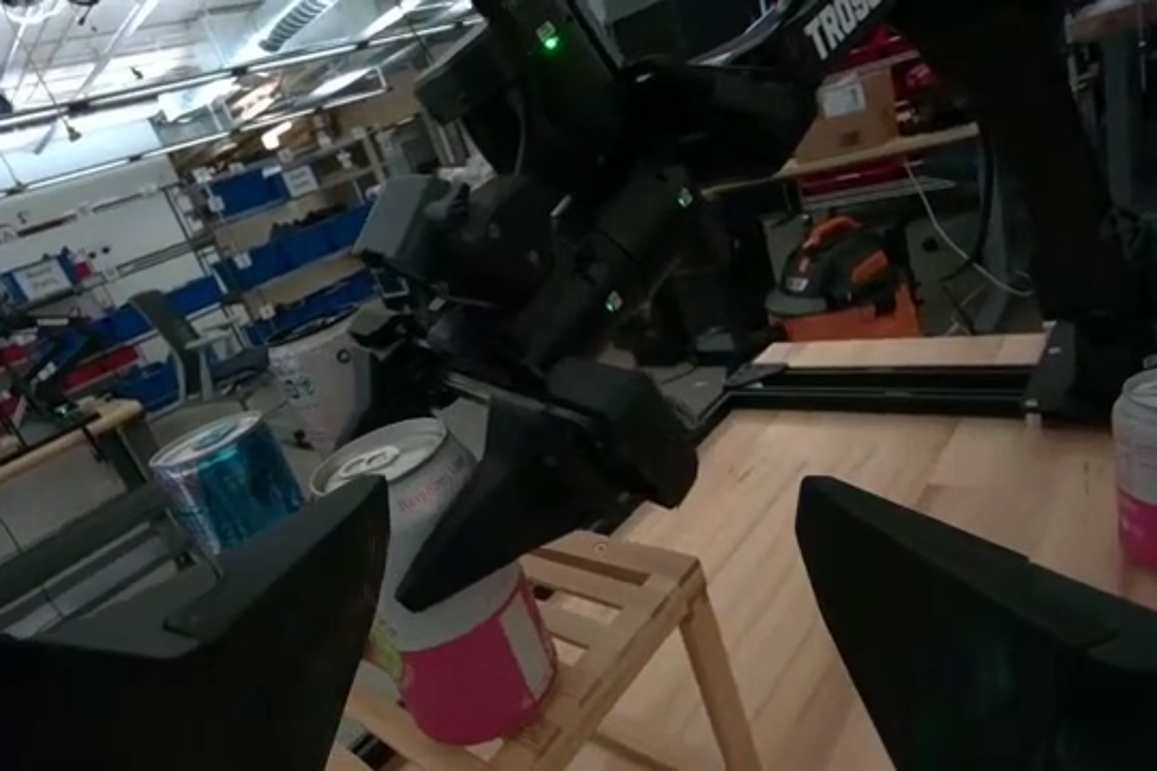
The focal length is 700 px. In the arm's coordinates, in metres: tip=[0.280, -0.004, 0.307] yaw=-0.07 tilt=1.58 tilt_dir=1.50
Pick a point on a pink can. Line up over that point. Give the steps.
Pink can: pixel (476, 645)
Going straight down, the gripper lands: below the picture
Offset right in the picture ≈ -0.065 m
Offset up in the picture ≈ 0.114 m
Picture right, in the arm's axes = (cos(yaw), sin(yaw)) = (cos(-0.07), sin(-0.07)) = (0.998, -0.070)
Picture up, in the arm's axes = (-sin(yaw), cos(yaw)) = (0.070, 0.998)
Move = offset right × picture right + offset up × picture up = -0.065 × (0.998, -0.070) + 0.114 × (0.070, 0.998) = (-0.057, 0.118) m
Goal = tip + move = (0.280, -0.004) + (-0.057, 0.118) = (0.223, 0.114) m
Distance to move = √((-0.057)² + 0.118²) = 0.131 m
Lined up to begin with (within 0.02 m)? 0.131 ≥ 0.02, so no
